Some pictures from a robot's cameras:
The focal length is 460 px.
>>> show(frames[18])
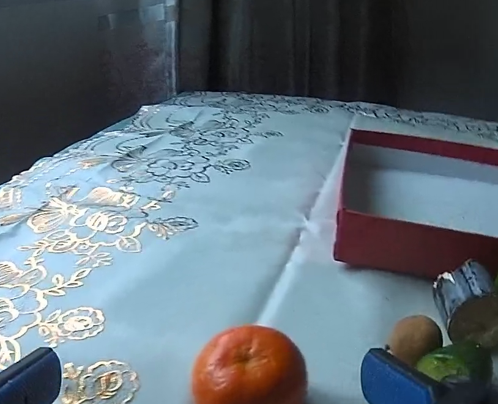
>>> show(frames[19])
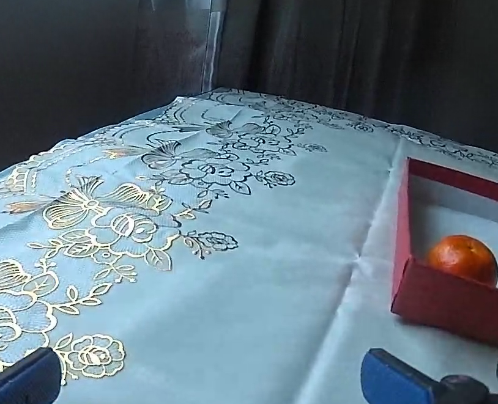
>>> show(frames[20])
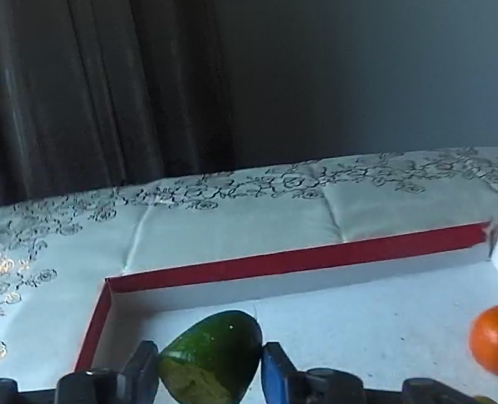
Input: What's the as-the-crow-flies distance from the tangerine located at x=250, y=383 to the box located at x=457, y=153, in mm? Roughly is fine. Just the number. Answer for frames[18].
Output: 336
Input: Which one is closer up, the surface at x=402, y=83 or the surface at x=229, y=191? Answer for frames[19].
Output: surface at x=229, y=191
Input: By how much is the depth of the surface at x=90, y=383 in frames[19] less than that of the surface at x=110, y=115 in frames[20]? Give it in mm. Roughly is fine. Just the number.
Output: 707
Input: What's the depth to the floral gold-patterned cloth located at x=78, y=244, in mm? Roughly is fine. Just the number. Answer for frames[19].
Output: 253
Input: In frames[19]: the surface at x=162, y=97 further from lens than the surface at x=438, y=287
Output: yes
